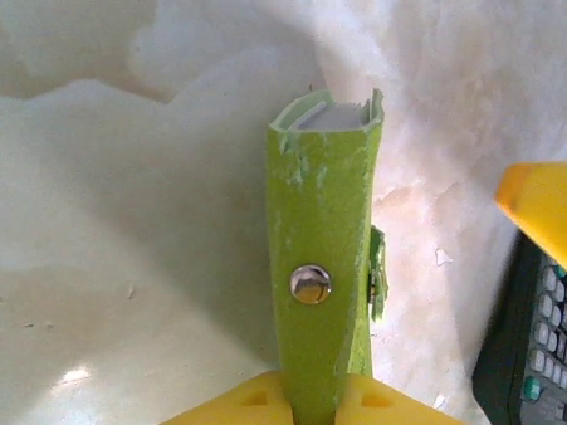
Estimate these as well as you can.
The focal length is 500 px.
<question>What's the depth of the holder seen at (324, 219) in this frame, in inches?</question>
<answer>2.7</answer>
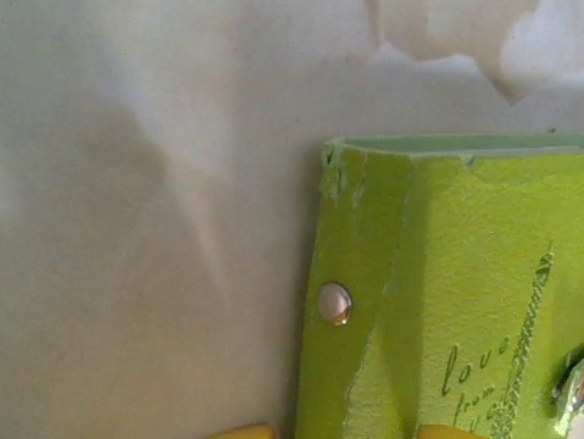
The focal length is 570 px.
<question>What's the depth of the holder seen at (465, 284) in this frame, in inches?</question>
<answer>3.3</answer>
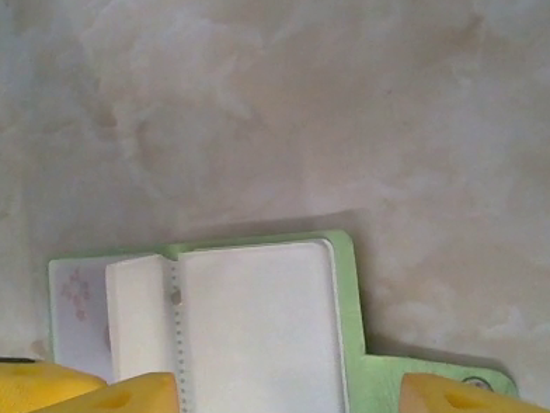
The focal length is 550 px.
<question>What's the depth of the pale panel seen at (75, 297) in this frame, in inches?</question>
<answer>9.7</answer>
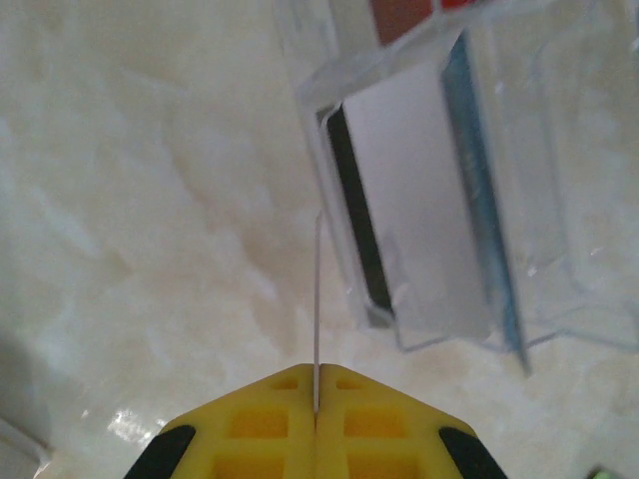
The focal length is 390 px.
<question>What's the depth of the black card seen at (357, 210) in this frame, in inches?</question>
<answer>5.6</answer>
